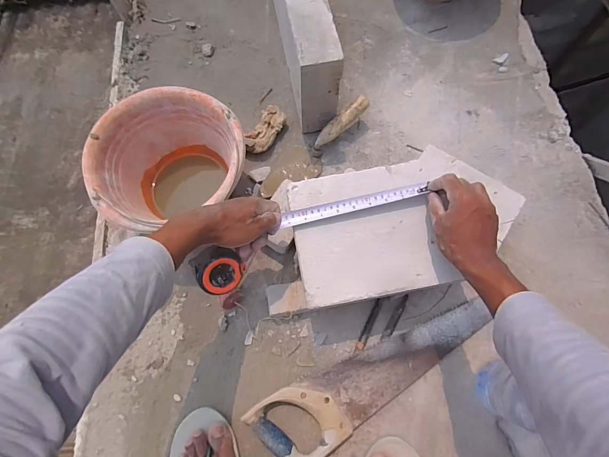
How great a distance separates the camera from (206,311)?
0.629 metres

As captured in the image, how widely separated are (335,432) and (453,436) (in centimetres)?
20.5

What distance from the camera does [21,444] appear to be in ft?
0.651

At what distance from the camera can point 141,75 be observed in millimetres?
790

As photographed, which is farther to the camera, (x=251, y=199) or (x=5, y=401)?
(x=251, y=199)

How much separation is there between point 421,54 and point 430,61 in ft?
0.094

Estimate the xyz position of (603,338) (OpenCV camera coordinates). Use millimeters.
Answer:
(541, 200, 614)

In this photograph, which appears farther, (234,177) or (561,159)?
(561,159)

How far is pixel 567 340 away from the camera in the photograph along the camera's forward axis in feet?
1.002

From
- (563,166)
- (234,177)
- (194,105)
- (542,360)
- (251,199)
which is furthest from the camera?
(563,166)

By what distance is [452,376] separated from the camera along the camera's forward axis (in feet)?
1.951

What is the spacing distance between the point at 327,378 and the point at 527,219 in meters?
0.501

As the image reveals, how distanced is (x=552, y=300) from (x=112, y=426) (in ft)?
2.690

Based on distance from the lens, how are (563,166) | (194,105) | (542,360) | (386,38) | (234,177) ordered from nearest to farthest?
(542,360) < (234,177) < (194,105) < (563,166) < (386,38)

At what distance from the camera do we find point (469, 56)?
79.1 cm

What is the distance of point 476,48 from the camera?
79.9cm

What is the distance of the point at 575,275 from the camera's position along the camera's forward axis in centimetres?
64.7

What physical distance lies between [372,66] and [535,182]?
436mm

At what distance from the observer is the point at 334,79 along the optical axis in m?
0.591

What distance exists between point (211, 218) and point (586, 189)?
2.448ft

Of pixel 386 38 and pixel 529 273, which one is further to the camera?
pixel 386 38

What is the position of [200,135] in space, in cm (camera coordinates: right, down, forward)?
(-20.0, -17.9, 65.5)

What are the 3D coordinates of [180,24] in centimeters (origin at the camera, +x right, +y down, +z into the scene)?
(-30.5, -50.0, 83.2)
